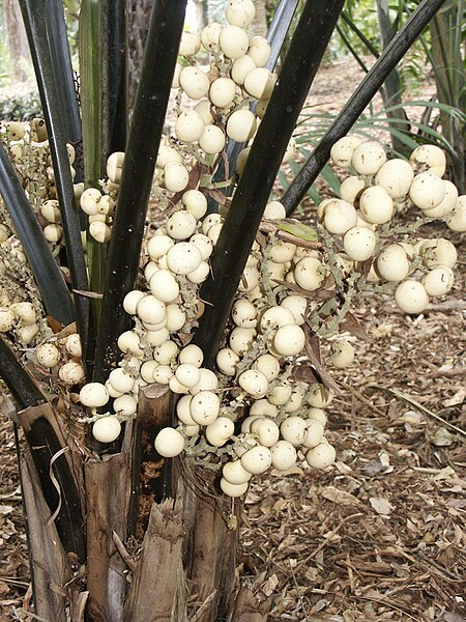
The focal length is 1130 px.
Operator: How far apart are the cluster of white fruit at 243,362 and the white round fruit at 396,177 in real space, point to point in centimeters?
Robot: Straight line: 12.8cm.
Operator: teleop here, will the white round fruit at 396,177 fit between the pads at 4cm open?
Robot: yes
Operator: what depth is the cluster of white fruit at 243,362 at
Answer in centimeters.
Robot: Its depth is about 59.3cm.
